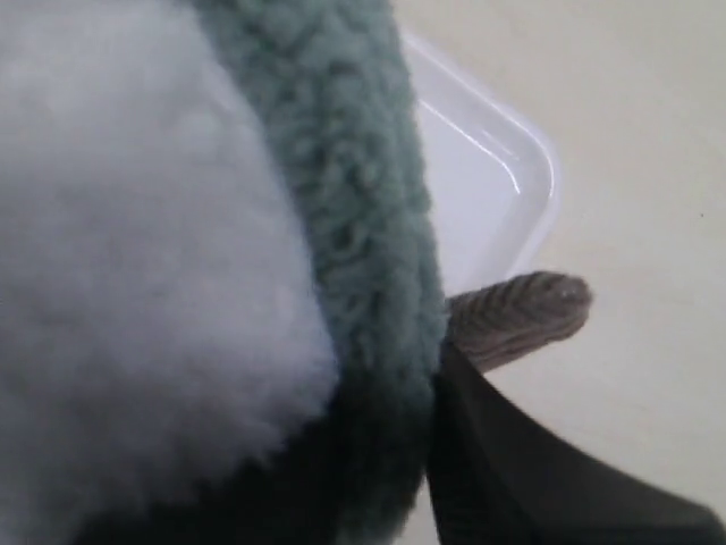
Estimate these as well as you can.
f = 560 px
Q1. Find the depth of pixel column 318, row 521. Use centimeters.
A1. 7.0 centimeters

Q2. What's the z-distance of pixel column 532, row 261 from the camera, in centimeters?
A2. 25.0 centimeters

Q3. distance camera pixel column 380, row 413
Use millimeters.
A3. 95 millimeters

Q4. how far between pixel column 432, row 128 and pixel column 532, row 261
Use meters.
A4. 0.074 meters

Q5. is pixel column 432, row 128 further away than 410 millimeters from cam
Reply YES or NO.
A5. NO

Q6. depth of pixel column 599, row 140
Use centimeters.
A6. 25.7 centimeters

